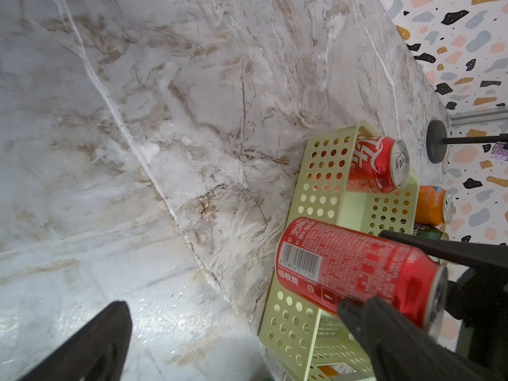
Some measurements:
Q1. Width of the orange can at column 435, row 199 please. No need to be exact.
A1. 6 cm.

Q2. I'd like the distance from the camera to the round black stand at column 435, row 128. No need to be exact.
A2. 64 cm.

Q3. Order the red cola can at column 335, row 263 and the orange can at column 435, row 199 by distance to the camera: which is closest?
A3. The red cola can.

